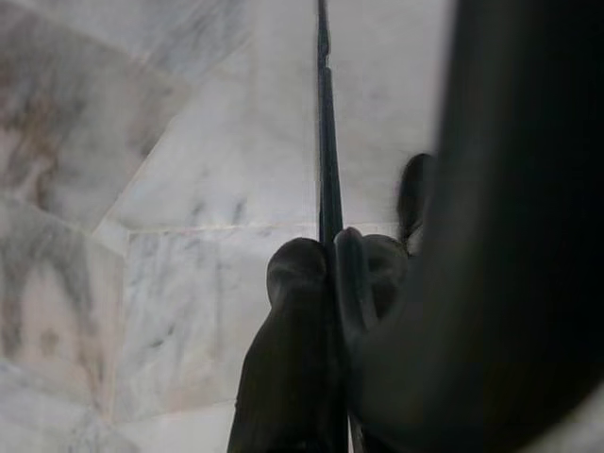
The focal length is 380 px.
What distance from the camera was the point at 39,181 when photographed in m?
0.642

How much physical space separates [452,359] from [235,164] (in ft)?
1.827

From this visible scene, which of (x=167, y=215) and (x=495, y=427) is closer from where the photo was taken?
(x=495, y=427)

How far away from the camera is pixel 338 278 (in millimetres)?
84

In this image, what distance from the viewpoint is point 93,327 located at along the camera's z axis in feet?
2.202

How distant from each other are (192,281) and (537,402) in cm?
61.4

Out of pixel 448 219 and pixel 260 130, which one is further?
pixel 260 130

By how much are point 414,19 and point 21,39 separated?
0.616 metres

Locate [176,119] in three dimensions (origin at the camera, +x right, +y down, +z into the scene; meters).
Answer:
(-0.200, -0.172, 0.598)

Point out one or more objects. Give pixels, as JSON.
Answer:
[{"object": "thin dark rod", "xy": [326, 142]}]

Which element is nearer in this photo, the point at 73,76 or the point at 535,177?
the point at 535,177

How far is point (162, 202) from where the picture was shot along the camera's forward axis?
62.2 centimetres

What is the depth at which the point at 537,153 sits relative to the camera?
0.220 ft

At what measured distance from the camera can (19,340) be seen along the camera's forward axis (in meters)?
0.690

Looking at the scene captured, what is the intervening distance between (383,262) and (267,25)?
0.561 metres

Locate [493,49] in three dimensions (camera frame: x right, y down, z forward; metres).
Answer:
(0.037, -0.036, 0.075)

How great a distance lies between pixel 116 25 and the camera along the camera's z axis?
58.7 centimetres

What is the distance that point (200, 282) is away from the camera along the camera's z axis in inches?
25.00
